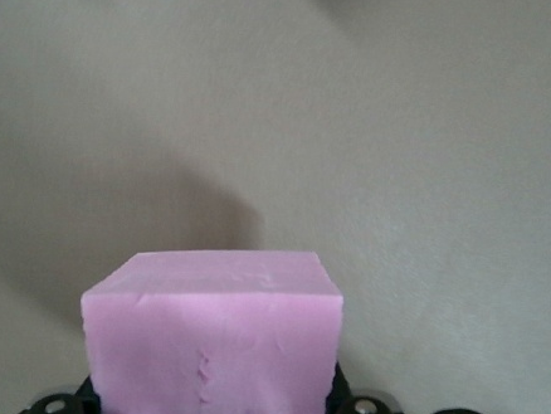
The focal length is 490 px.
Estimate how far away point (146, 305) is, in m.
0.117
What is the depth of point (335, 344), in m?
0.121
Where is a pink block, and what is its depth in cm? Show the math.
Location: (214, 345)
Opposite edges: (91, 371), (333, 371)
Apparent size = 333 - 91 = 242 px
Real size ≈ 6.0 cm
Depth = focal length * real size / apparent size = 490 * 6.0 / 242 = 12.1 cm
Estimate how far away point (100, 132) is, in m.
0.191
